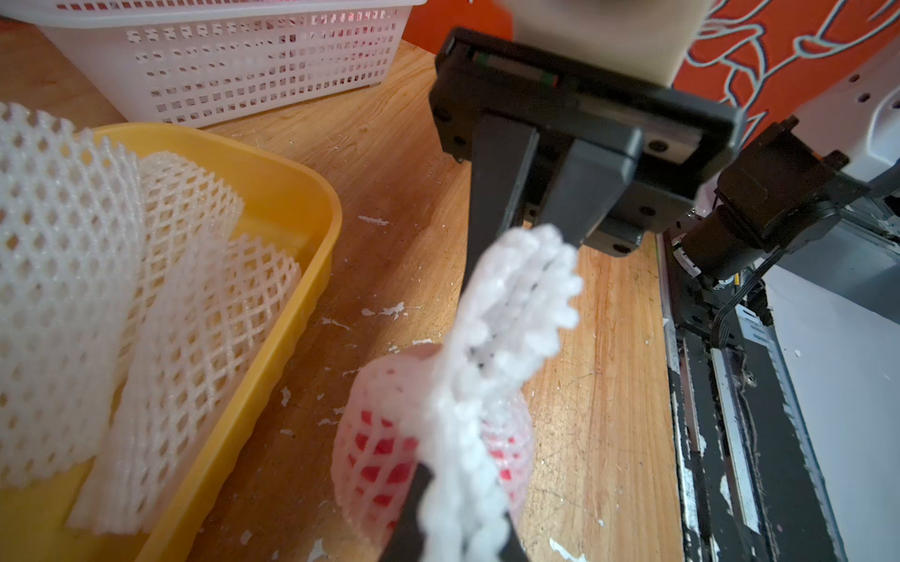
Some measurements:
Before grasping the yellow plastic tray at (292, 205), what lateral and vertical alignment move is needed? (Unit: cm)
Answer:
Left by 12.1 cm, up by 2.3 cm.
gripper pushed 40 cm where it points... still short of the yellow plastic tray? (yes/no)
Answer:
No.
